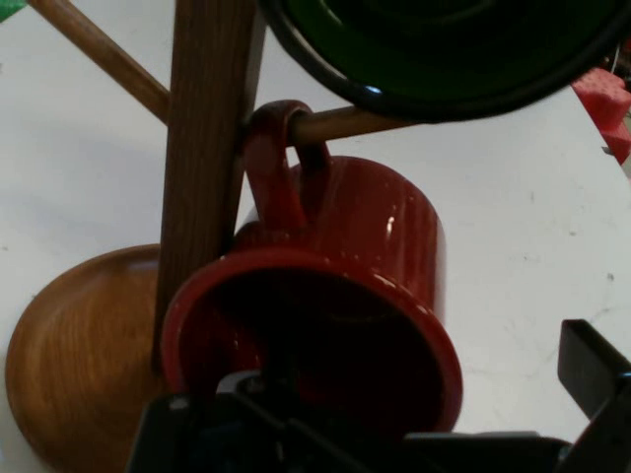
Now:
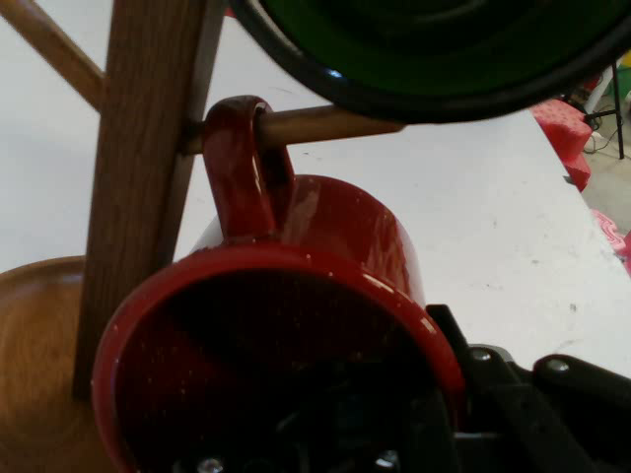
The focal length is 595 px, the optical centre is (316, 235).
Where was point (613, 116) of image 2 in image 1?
out of view
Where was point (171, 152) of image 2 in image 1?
[229, 155]
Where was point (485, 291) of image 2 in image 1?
[522, 264]
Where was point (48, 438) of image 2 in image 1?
[133, 404]
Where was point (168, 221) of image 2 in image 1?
[227, 213]
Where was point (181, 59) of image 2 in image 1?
[235, 77]
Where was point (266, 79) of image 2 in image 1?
hidden
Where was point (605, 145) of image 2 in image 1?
out of view
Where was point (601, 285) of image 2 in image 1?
out of view
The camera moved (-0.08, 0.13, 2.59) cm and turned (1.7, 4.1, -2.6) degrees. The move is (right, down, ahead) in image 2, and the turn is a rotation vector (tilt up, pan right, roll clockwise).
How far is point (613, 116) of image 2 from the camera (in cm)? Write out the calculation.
Same point in image 1: out of view, so can't triangulate
Depth ≈ 300.6 cm
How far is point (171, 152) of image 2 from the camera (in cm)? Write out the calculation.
Same point in image 1: (229, 155)
Lens distortion: small
Corrected for the turn = (229, 155) rotated by (-1.7, -4.1, 2.6) degrees = (189, 167)
Shift in x = 189 - 171 = 18 px
Pixels from centre = 189 - 316 = -127 px
Depth = (focal length × move right - pixels from centre × move ahead) / shift = (595 × (-0.08) - (-127) × 2.59) / 18 = (-47.6 - (-328.93)) / 18 = 281.33 / 18 = 15.6 cm
